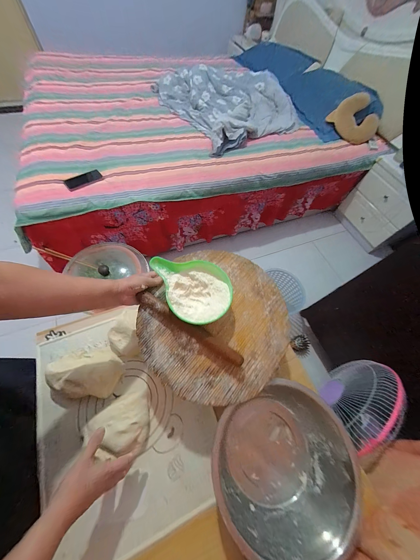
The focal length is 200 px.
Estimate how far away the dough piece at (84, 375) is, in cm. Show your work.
Endpoints: (46, 383), (124, 367)
Actual span ≈ 20.6 cm
Span in pixels = √((124 − 46)² + (383 − 367)²) = 80 px
Distance from the camera = focal length × actual span / span in pixels = 200 × 20.6 / 80 = 51.5 cm
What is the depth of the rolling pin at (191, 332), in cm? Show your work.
Endpoints: (139, 294), (242, 364)
Actual span ≈ 28.4 cm
Span in pixels = √((242 − 139)² + (364 − 294)²) = 125 px
Distance from the camera = focal length × actual span / span in pixels = 200 × 28.4 / 125 = 45.4 cm
